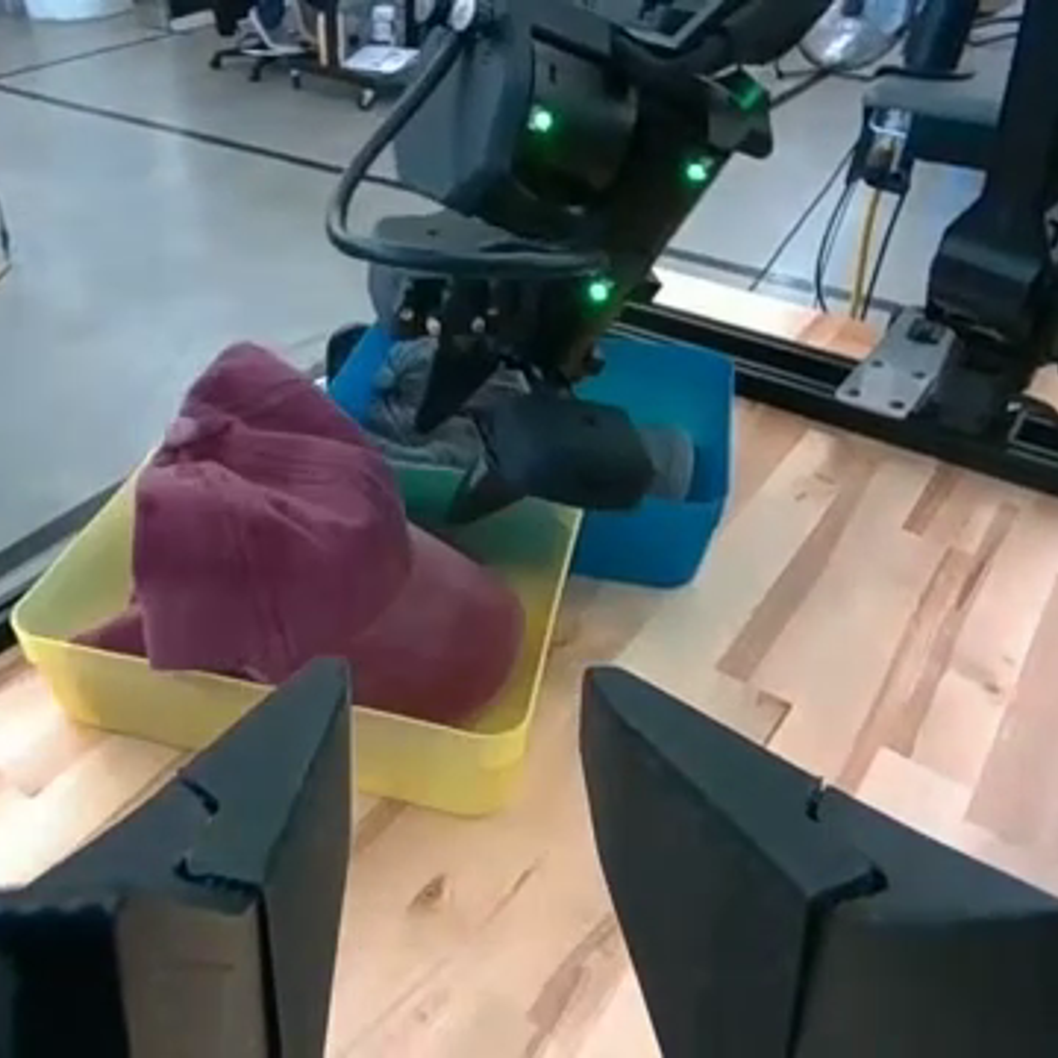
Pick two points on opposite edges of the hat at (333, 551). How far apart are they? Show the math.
Physical size ≈ 19.3 cm
Endpoints: (135, 482), (521, 618)
Apparent size = √((521 − 135)² + (618 − 482)²) = 409 px
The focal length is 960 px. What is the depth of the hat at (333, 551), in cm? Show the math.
Depth = focal length × physical size ÷ apparent size = 960 × 19.3 ÷ 409 = 45.3 cm
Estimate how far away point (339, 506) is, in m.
0.437
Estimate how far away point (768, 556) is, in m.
0.581
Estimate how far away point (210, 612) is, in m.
0.426
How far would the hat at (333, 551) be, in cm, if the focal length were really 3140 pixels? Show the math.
Depth = focal length × physical size ÷ apparent size = 3140 × 19.3 ÷ 409 = 148.2 cm
